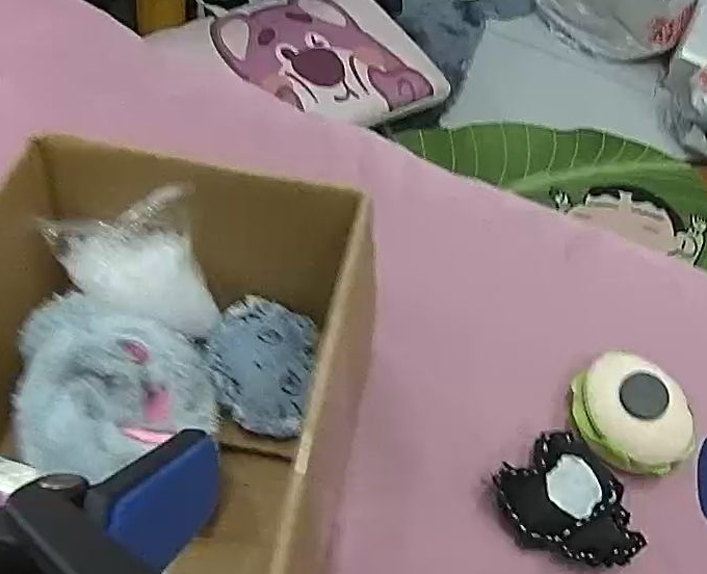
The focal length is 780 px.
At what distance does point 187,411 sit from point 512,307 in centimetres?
18.0

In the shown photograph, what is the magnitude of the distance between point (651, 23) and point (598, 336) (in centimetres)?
99.3

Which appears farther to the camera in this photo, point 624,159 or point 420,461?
point 624,159

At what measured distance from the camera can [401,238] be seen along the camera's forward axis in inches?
15.52

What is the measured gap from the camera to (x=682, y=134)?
44.02 inches

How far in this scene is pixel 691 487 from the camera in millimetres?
321

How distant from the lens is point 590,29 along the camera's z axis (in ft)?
4.036

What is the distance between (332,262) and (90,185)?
0.353 feet

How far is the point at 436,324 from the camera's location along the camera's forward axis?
0.365 m

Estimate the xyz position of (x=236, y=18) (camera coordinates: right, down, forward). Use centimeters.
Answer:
(-17.1, -37.2, 103.1)

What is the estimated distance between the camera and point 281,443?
0.313 m

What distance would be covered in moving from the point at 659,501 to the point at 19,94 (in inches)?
16.59

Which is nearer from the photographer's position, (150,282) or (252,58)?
(150,282)

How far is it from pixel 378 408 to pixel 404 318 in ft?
0.163

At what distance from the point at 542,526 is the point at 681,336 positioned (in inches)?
5.48

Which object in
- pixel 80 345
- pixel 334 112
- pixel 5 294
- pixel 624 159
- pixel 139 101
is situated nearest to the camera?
pixel 80 345

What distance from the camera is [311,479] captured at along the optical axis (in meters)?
0.230

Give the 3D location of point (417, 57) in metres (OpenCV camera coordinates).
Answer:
(0.088, -0.330, 1.079)

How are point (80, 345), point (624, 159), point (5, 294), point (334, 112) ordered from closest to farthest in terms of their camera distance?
point (80, 345) < point (5, 294) < point (334, 112) < point (624, 159)

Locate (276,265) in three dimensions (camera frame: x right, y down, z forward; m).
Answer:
(-0.033, -0.009, 0.324)

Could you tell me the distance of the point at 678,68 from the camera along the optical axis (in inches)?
47.13

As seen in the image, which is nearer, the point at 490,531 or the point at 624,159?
the point at 490,531

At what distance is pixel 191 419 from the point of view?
0.848ft
